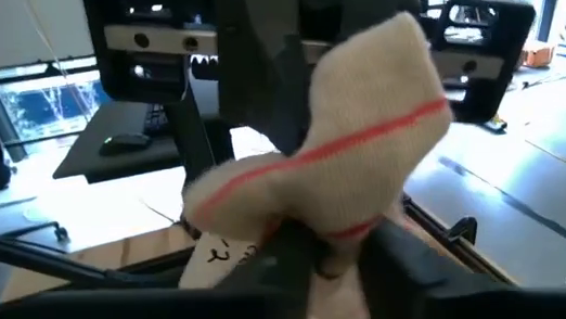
What depth would a depth sensor at the camera report for pixel [94, 276]?
roughly 53.6 cm

Tell me which of pixel [52, 53] and pixel [138, 71] sits nearer to the lens.
pixel [138, 71]

Is pixel [462, 67] out past 20 cm from the camera? (Y/N)
N

Tell me the distance from the viewpoint to pixel [483, 111].
roughly 16.7 cm

